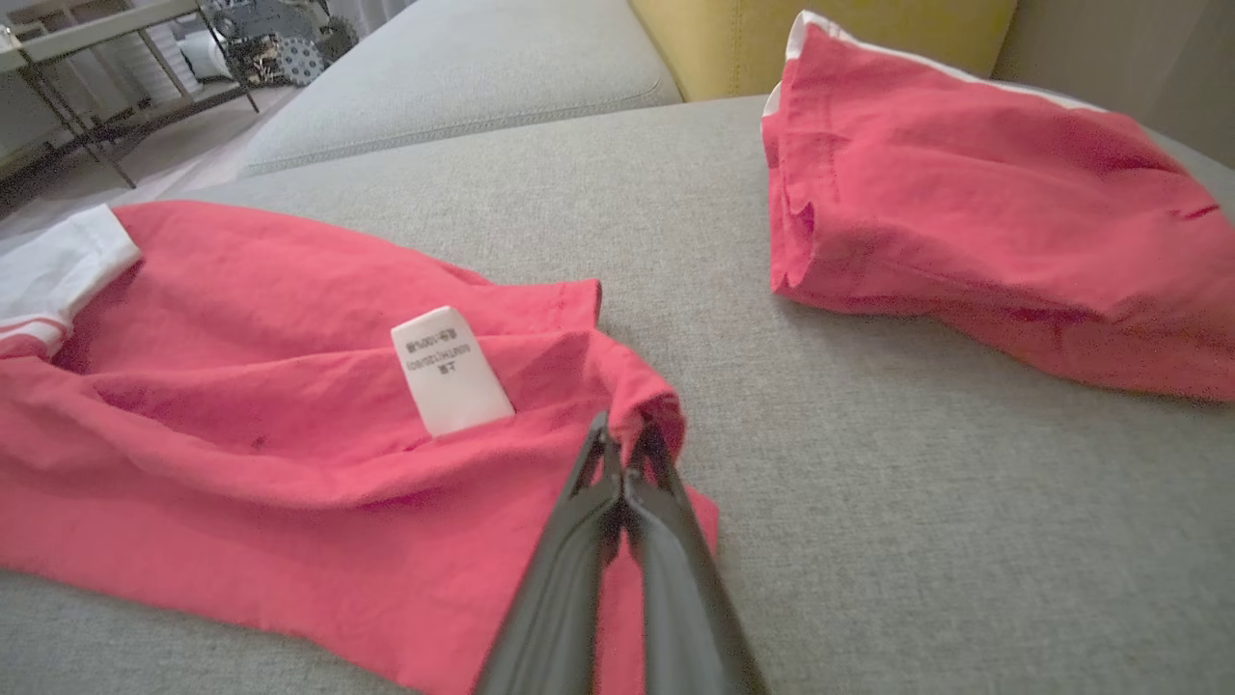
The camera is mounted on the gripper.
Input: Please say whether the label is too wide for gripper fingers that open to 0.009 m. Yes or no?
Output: yes
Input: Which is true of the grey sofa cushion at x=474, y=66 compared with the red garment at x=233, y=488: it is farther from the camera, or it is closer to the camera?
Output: farther
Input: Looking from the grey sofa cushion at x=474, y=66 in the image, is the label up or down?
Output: down
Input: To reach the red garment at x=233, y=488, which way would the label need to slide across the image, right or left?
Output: left
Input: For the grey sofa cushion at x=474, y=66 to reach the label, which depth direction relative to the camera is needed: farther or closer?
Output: closer
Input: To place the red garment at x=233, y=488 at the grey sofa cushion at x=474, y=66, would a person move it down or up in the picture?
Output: up
